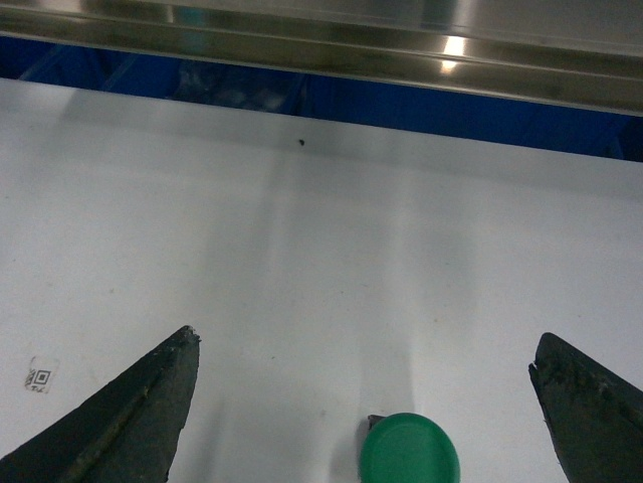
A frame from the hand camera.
How far from the camera would you say the green button @ x=411, y=450 is (mm)?
154
How far from the camera would you say point x=247, y=250 is (mm)?
278
How far from the camera would you say point x=207, y=327 is (mm)?
252
